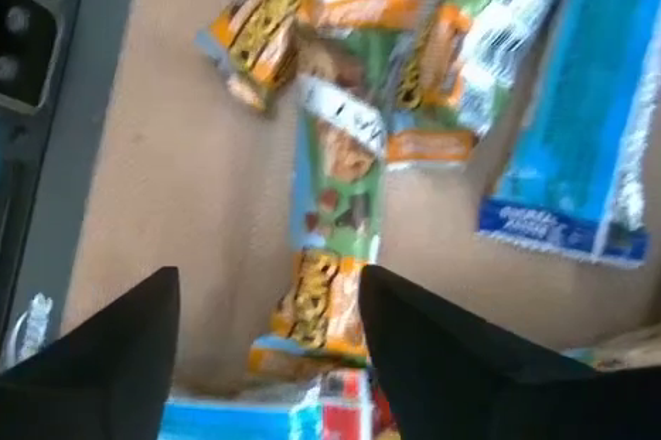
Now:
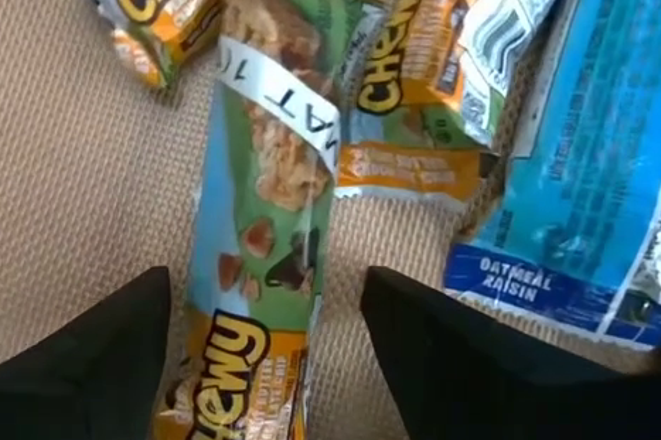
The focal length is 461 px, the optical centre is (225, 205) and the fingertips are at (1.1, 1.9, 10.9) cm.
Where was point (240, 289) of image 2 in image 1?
[318, 232]
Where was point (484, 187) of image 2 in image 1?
[503, 154]
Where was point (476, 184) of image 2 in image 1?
[472, 154]
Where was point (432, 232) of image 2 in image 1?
[466, 190]
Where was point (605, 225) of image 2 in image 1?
[585, 173]
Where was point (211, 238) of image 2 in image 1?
[299, 202]
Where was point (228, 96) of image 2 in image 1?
[304, 113]
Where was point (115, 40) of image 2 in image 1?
[230, 84]
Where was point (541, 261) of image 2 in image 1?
[546, 204]
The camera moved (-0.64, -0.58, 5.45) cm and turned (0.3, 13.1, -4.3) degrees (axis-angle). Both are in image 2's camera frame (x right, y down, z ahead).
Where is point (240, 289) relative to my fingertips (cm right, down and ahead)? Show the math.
In image 1: (318, 232)
Lens distortion: small
Without the rotation = (318, 232) rotated by (-0.3, -13.1, 4.3) degrees = (209, 237)
Shift in y = 237 - 289 = -52 px
Pixels from centre = 237 - 205 = 32 px
Depth = (focal length × move down - pixels from centre × move ahead) / shift = (461 × (-0.58) - 32 × 5.45) / (-52) = (-267.38 - 174.4) / (-52) = -441.78 / (-52) = 8.5 cm
Right of the camera = (x - centre x) × depth / focal length = (240 - 225) × 8.5 / 461 = 0.3 cm
Down from the camera = (y - centre y) × depth / focal length = (289 - 205) × 8.5 / 461 = 1.5 cm
Offset = (right, down, depth) - fingertips = (0.3, 1.5, 8.5) - (1.1, 1.9, 10.9) = (-0.8, -0.4, -2.4) cm
Between the fingers? maybe
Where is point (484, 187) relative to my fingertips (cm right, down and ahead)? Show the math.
In image 1: (503, 154)
Lens distortion: small
Without the rotation = (503, 154) rotated by (-0.3, -13.1, 4.3) degrees = (377, 177)
Shift in x = 377 - 484 = -107 px
Pixels from centre = 377 - 225 = 152 px
Depth = (focal length × move right - pixels from centre × move ahead) / shift = (461 × (-0.64) - 152 × 5.45) / (-107) = (-295.04 - 828.4) / (-107) = -1123.44 / (-107) = 10.5 cm
Right of the camera = (x - centre x) × depth / focal length = (484 - 225) × 10.5 / 461 = 5.9 cm
Down from the camera = (y - centre y) × depth / focal length = (187 - 205) × 10.5 / 461 = -0.4 cm
Offset = (right, down, depth) - fingertips = (5.9, -0.4, 10.5) - (1.1, 1.9, 10.9) = (4.8, -2.3, -0.4) cm
Between the fingers? no
